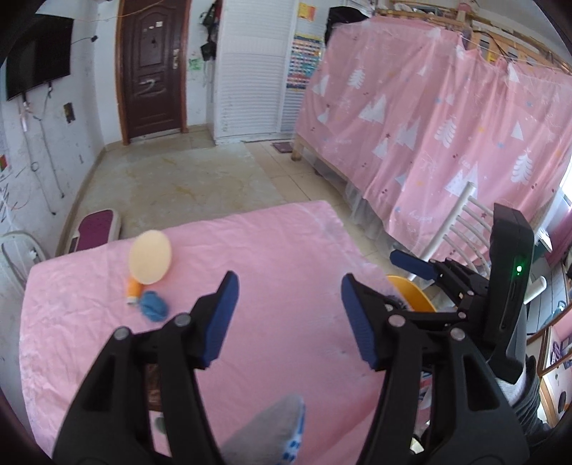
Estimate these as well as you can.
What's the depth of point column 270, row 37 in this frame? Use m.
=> ~1.617m.
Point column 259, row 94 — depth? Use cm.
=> ~206.8cm.
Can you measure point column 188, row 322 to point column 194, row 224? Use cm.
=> ~27.7cm.
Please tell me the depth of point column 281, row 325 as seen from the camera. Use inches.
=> ~9.0in.
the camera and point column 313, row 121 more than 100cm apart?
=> Yes.
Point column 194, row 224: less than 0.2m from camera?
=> No.
